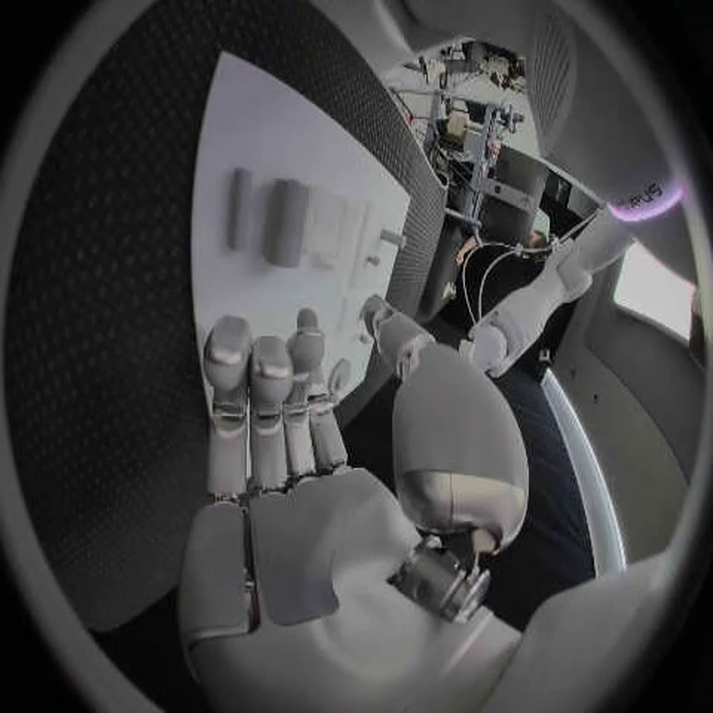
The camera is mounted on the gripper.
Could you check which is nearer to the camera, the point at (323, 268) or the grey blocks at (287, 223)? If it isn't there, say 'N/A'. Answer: grey blocks at (287, 223)
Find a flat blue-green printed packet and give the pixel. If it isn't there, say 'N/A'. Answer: N/A
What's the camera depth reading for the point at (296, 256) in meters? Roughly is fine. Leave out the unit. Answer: 0.16
